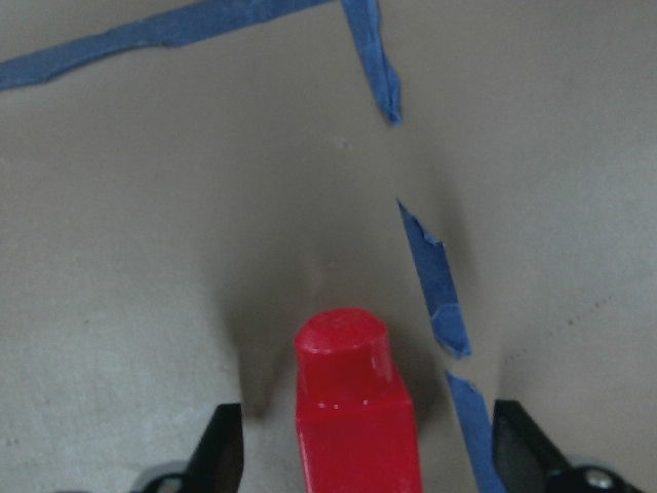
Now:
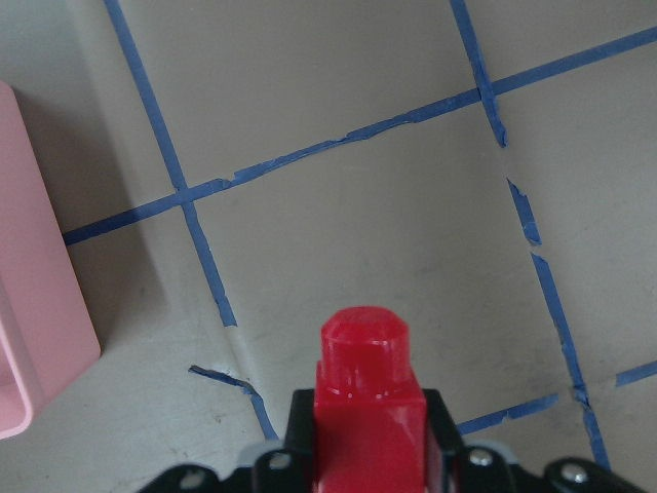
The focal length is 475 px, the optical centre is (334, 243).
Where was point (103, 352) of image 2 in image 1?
out of view
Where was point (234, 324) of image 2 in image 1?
out of view
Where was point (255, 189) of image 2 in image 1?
out of view
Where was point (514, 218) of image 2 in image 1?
[413, 295]
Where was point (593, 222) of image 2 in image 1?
[590, 308]
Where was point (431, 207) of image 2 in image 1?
[214, 266]
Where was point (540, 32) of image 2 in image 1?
out of view
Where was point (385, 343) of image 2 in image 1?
moved
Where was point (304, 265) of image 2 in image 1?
out of view
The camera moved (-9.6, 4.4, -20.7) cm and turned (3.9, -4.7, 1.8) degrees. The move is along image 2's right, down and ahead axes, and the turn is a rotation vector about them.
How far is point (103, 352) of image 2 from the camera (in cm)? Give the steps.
Same point in image 1: out of view, so can't triangulate
Depth by eye: about 36.8 cm
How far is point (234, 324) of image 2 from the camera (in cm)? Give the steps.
Same point in image 1: out of view, so can't triangulate
Depth by eye: about 36.5 cm
